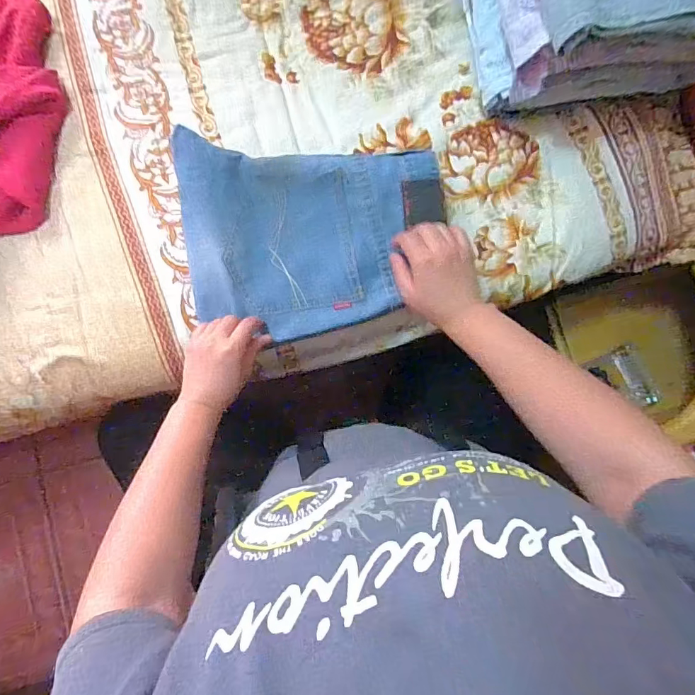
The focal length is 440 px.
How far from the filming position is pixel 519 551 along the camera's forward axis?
24.8 cm

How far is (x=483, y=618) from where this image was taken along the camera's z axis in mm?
228

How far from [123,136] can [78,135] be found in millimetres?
59

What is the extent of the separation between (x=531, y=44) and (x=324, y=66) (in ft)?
0.86

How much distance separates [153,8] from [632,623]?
784 mm

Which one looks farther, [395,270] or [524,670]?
[395,270]

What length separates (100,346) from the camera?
0.53 metres

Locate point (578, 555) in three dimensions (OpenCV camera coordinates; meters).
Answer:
(0.117, 0.106, 0.242)

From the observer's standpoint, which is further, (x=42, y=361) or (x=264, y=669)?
(x=42, y=361)

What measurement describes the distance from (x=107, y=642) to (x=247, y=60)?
2.177ft

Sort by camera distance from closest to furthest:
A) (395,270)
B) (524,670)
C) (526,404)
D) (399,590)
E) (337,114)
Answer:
(524,670)
(399,590)
(526,404)
(395,270)
(337,114)

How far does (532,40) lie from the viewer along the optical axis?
48.7 cm

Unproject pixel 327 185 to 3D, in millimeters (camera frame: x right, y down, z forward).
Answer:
(-27, -200, 533)

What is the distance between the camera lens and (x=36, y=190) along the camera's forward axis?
0.52 m

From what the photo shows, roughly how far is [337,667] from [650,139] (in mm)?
705

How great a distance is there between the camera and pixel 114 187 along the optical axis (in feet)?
1.76

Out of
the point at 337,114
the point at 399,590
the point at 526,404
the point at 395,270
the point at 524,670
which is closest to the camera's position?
the point at 524,670

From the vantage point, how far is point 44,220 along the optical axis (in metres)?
0.53

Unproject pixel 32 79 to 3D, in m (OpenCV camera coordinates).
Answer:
(-0.407, -0.346, 0.524)

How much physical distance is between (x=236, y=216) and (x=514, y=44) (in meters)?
0.37

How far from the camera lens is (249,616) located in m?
0.24

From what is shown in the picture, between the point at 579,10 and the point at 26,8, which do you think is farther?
the point at 26,8

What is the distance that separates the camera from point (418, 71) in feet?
1.99
